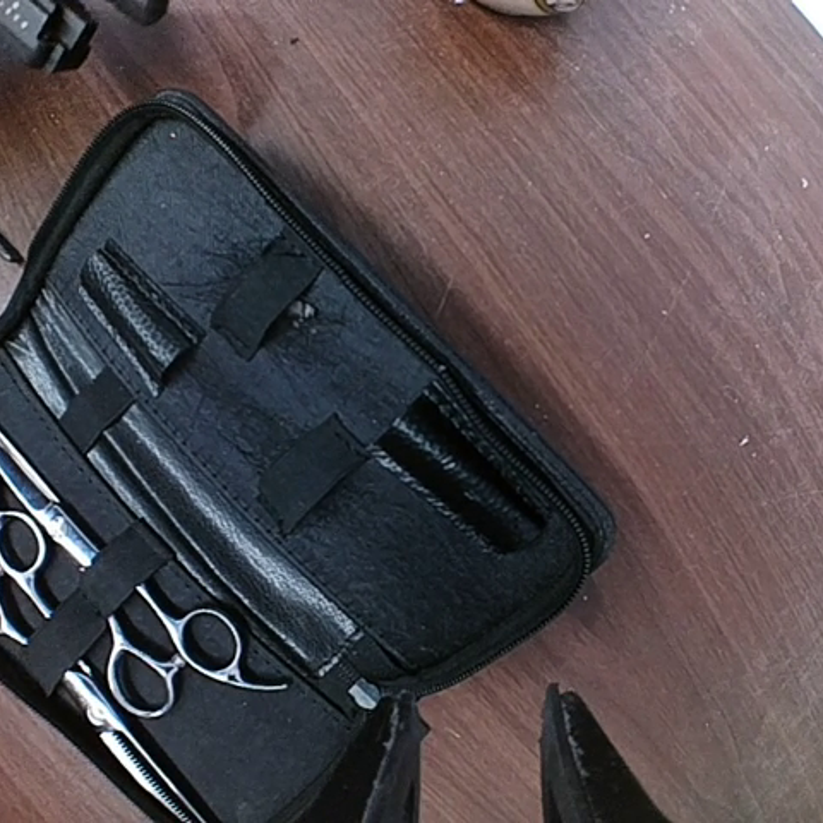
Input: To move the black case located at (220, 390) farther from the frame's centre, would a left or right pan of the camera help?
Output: right
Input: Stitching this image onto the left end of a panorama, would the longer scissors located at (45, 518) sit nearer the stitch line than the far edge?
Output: no
